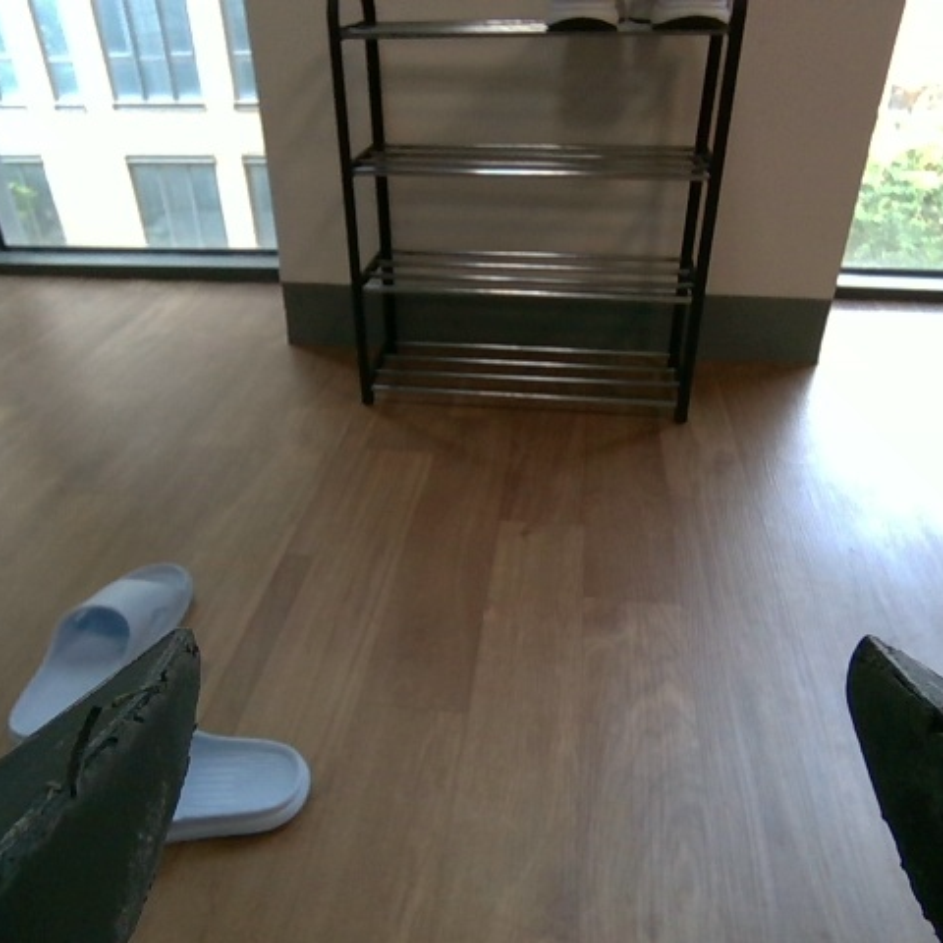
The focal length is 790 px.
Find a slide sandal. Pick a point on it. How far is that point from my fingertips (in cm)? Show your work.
Where the fingertips would meet: at (521, 656), depth ~ 10.0 cm
Slide sandal: at (126, 617), depth ~ 79.3 cm
Ahead = object depth - fingertip depth = 79.3 - 10.0 = 69.3 cm
Right of the fingertips ~ -34.7 cm
Down from the fingertips ~ 11.8 cm
Straight-line distance = sqrt(ahead**2 + right**2 + down**2) = sqrt(69.3**2 + (-34.7)**2 + 11.8**2) = 78.4 cm
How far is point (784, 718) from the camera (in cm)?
72.4
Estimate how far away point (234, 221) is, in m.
1.756
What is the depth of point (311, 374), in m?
1.336
